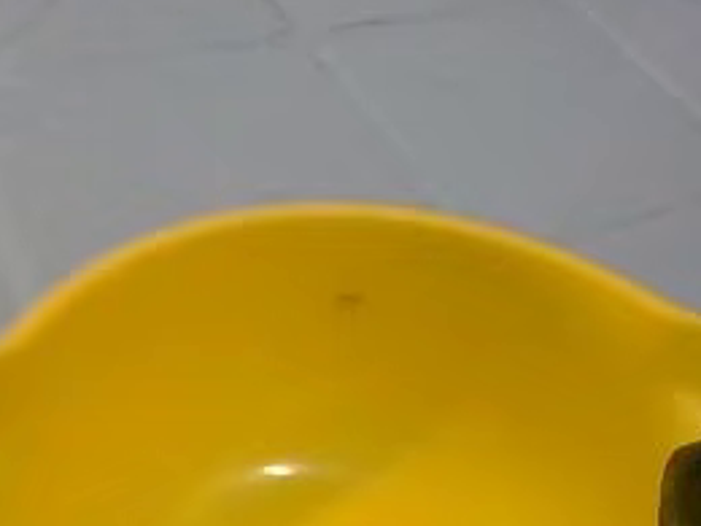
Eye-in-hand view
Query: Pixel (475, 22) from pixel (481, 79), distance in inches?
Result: 1.4 in
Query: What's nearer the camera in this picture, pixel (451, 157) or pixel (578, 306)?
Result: pixel (578, 306)
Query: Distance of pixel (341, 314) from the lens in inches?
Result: 7.3 in
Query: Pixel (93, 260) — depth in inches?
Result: 8.8 in
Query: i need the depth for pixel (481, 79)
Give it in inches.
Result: 13.0 in
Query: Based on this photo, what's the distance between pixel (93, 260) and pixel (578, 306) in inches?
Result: 3.9 in
